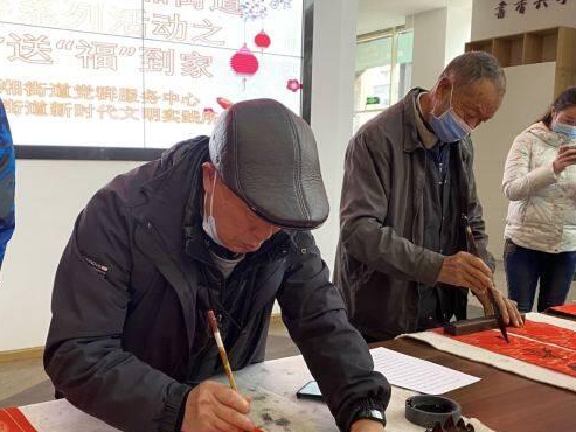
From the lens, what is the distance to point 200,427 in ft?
3.17

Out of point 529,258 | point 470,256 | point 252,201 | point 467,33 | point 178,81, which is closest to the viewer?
point 252,201

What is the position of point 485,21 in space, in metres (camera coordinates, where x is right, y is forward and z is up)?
(2.33, 7.79, 2.29)

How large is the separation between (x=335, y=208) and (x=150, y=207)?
3521 mm

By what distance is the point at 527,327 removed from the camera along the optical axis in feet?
6.10

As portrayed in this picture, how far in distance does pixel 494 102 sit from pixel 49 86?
2.45 meters

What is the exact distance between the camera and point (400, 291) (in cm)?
195

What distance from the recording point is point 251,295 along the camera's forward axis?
4.16ft

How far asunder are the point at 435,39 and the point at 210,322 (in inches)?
334

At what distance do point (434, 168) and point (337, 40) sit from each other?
262 centimetres

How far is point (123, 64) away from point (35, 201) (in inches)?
35.6

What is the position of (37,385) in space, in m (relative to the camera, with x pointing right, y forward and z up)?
(-1.24, 3.17, -0.84)

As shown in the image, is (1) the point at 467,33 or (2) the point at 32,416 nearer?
(2) the point at 32,416

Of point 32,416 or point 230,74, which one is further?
point 230,74

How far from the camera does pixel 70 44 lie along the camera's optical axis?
3.51m

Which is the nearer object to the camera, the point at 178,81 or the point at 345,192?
the point at 345,192

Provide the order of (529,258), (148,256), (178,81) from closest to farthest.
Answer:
(148,256)
(529,258)
(178,81)

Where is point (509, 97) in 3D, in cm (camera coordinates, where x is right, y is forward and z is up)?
(243, 718, 129)

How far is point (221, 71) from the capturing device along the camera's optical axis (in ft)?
13.1

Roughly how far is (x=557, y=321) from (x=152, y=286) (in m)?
1.34

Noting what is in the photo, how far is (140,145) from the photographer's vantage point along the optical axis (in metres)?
3.81

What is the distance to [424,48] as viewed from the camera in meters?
9.10

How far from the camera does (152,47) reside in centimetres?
375
